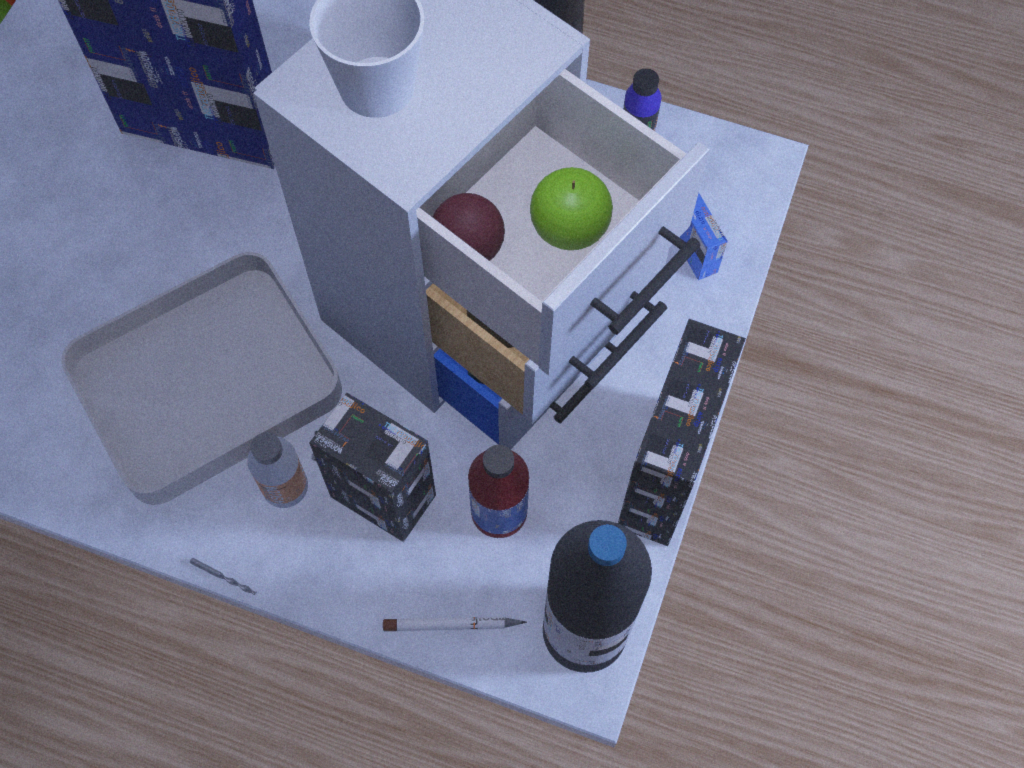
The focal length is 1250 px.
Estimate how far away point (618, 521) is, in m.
1.310
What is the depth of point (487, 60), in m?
1.061
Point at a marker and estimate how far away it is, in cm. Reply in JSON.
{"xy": [449, 623], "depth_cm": 127.5}
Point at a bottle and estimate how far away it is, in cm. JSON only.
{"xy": [594, 594], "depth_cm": 103.7}
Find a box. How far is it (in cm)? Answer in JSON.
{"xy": [679, 431], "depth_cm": 115.8}
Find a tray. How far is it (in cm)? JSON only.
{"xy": [200, 376], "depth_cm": 139.6}
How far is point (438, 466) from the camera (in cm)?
135.7
